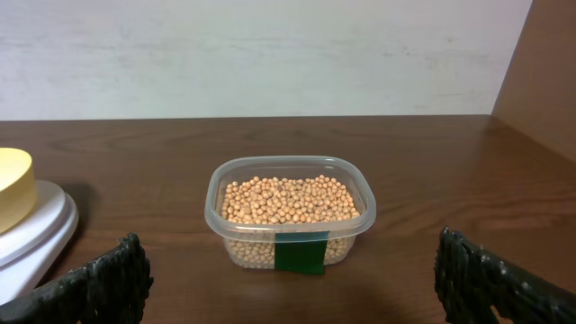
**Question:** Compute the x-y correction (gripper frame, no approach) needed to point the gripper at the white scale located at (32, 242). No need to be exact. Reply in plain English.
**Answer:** To line the gripper up with the white scale located at (32, 242) in its own frame, it should move 24 cm left and 11 cm down.

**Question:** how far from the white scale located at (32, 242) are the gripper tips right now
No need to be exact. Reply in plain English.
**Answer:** The white scale located at (32, 242) is located 30 cm from the end effector's fingertips.

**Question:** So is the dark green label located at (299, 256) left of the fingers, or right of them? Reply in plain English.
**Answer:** With the gripper as reference, the dark green label located at (299, 256) sits to the right.

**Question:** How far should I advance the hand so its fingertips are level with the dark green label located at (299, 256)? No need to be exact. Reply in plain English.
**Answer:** The along-axis distance from the fingertips to the dark green label located at (299, 256) works out to 14 cm.

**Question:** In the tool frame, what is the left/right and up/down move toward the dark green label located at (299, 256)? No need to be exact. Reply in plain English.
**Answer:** To center the dark green label located at (299, 256) on the tool axis, the gripper moves 1 cm right and 12 cm down.

